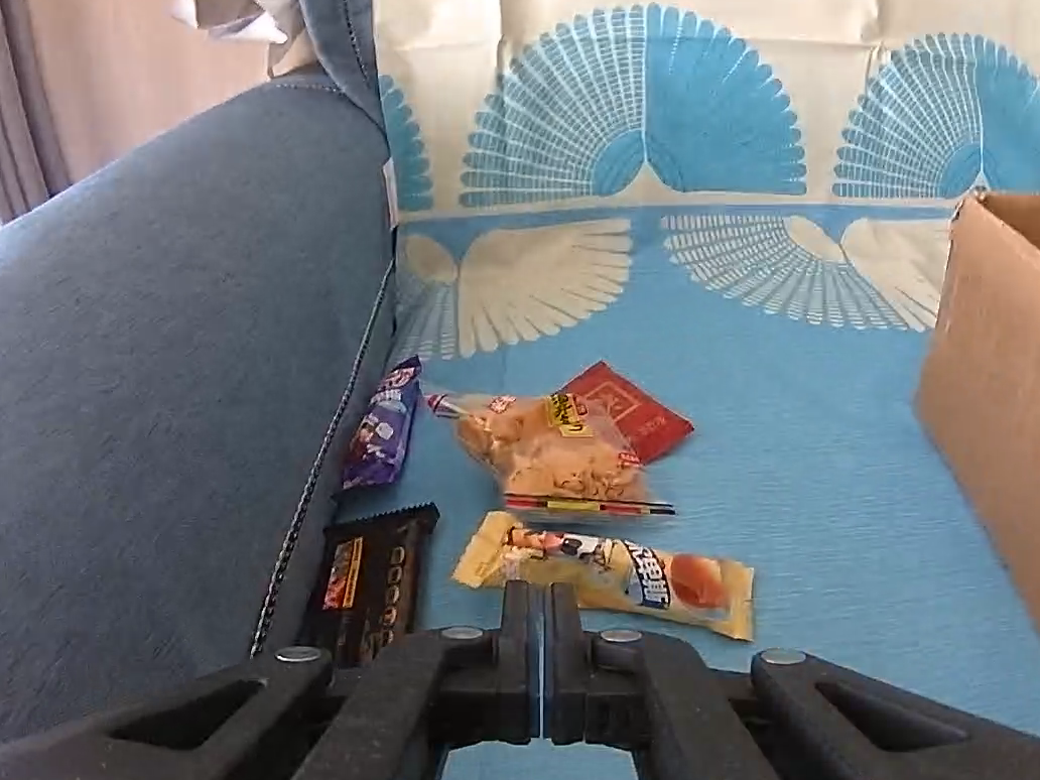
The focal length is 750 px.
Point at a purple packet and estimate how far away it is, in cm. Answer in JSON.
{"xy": [386, 440], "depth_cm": 38.5}
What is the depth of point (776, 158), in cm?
55.6
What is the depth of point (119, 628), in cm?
16.7
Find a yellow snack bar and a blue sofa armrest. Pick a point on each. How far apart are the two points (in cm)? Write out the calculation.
Yellow snack bar: pixel (616, 573), depth ≈ 27.7 cm
Blue sofa armrest: pixel (92, 370), depth ≈ 19.9 cm
Offset in the image plane ≈ 18.0 cm
Depth offset = 27.7 - 19.9 = 7.8 cm
Total distance = √(offset in the image plane² + depth offset²) = √(18.0² + 7.8²) = 19.6 cm
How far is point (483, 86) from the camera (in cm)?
52.8
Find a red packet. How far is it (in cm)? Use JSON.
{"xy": [636, 405], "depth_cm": 38.6}
